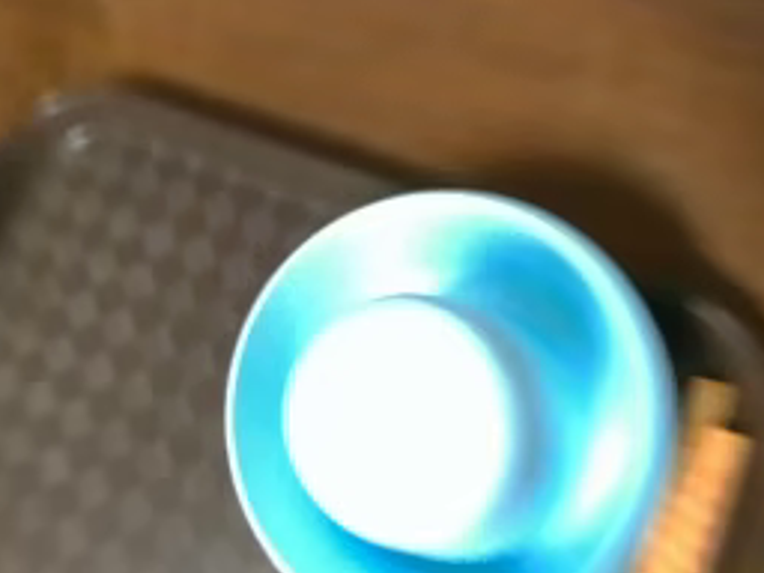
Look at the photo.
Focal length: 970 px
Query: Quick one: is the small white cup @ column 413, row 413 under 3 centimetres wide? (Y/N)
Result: N
